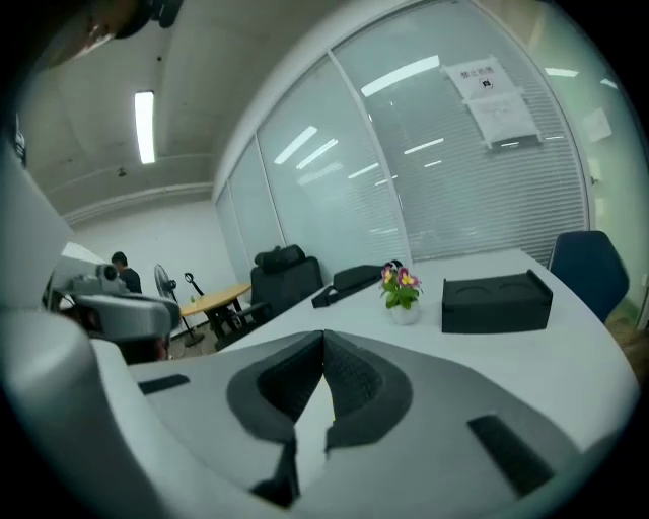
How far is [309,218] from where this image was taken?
3.913 ft

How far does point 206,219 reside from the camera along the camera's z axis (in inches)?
106.33

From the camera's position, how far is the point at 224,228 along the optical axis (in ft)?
8.741

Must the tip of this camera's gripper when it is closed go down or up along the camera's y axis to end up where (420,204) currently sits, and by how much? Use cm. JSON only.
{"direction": "up", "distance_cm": 32.9}

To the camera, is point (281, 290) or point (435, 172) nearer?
point (435, 172)

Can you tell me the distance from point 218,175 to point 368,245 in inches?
113.68

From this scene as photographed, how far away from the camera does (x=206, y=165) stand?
2.600m

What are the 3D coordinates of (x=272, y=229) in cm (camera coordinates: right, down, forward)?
(-56.0, -29.9, 157.1)

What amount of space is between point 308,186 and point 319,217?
261 mm

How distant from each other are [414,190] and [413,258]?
0.374 meters

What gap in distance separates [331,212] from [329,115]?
2.257ft

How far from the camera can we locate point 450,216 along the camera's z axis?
613 mm

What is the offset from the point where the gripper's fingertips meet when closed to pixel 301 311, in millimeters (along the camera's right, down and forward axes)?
(-92, 178, 523)

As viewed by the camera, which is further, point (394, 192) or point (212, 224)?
point (212, 224)

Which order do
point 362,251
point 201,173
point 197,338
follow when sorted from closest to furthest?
1. point 362,251
2. point 197,338
3. point 201,173

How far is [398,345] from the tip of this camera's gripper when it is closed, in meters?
0.299

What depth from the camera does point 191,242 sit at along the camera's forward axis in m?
2.494

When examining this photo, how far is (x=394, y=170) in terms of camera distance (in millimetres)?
718

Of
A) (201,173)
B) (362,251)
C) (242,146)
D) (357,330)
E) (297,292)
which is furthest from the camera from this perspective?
(201,173)

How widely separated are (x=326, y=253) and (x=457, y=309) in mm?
991

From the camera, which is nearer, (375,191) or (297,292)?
(375,191)

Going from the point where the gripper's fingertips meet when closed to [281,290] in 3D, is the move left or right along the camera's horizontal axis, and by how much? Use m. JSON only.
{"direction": "left", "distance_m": 0.338}

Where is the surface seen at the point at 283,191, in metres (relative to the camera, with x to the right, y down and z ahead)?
(-0.374, -0.603, 1.298)

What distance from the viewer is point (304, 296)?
111.8 centimetres

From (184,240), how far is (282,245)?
253.1 centimetres

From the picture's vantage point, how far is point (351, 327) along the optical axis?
0.427m

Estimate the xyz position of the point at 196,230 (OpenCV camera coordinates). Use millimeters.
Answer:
(-2622, -551, 2565)
